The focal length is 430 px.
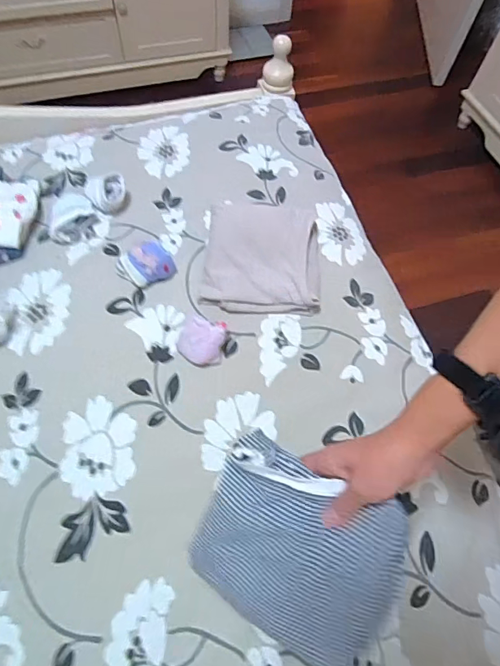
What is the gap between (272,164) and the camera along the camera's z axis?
850 mm

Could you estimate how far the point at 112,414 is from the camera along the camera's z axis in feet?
2.204

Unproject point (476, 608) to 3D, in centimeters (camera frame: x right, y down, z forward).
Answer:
(26.6, 30.6, 60.9)

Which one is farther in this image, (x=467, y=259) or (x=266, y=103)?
(x=467, y=259)

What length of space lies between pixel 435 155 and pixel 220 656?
166.7 centimetres

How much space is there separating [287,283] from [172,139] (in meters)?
0.425

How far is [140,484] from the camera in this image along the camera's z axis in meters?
0.650

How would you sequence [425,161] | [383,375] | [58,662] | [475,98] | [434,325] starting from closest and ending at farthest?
[58,662] < [383,375] < [434,325] < [475,98] < [425,161]

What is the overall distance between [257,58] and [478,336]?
1.861m

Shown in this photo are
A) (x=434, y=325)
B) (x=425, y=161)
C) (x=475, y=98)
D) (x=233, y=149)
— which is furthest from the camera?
(x=425, y=161)

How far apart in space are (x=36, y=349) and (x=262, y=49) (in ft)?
5.824

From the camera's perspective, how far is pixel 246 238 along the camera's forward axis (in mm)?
737

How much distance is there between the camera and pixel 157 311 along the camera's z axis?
732mm

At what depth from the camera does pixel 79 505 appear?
2.085 feet

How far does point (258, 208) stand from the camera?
2.436ft

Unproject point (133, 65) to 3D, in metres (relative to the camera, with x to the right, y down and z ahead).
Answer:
(-0.463, -1.077, 1.512)

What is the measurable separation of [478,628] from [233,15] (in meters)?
2.369

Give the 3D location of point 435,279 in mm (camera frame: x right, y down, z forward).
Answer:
(586, -200, 1394)

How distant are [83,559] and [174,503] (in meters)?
0.124

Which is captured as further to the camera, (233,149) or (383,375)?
(233,149)

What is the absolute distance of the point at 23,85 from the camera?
1458 millimetres

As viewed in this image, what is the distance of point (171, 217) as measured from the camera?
0.795 meters

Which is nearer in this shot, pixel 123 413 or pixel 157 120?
pixel 123 413
